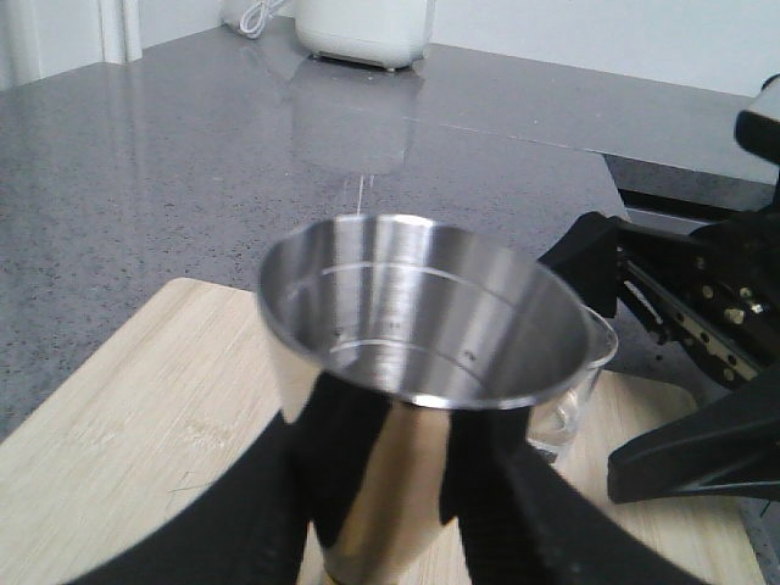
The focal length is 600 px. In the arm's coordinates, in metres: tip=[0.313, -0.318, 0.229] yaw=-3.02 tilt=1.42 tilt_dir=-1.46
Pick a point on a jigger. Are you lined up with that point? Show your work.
Jigger: at (421, 354)
Going straight down, the gripper lands at: (388, 439)
Gap right in the image ≈ 0.004 m
Gap up in the image ≈ 0.002 m
Image right, in the arm's axes = (cos(yaw), sin(yaw)) = (cos(-3.02), sin(-3.02)) = (-0.993, -0.121)
Image up, in the arm's axes = (-sin(yaw), cos(yaw)) = (0.121, -0.993)
Move = gap right * image right + gap up * image up = 0.004 * (-0.993, -0.121) + 0.002 * (0.121, -0.993) = (-0.004, -0.002) m
Goal = tip + move = (0.313, -0.318) + (-0.004, -0.002) = (0.309, -0.320) m
Distance to move = sqrt((-0.004)^2 + (-0.002)^2) = 0.004 m
Lined up (within 0.02 m)? 0.004 < 0.02, so yes
